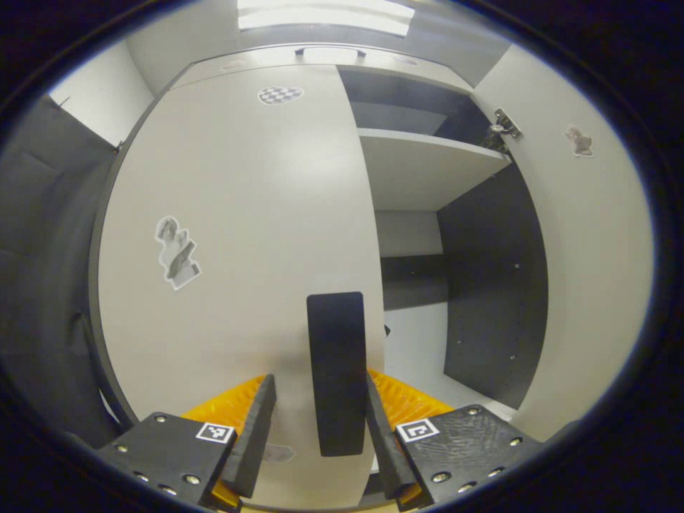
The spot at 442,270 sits 49.5cm from the camera.
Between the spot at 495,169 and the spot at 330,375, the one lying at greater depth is the spot at 495,169.
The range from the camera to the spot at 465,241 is 40.9cm.
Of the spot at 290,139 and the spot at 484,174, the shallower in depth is the spot at 290,139.
